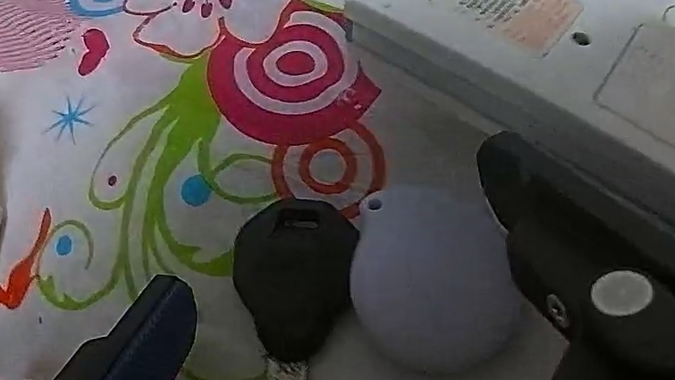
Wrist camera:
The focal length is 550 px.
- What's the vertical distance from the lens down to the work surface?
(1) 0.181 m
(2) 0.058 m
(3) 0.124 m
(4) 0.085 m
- 3
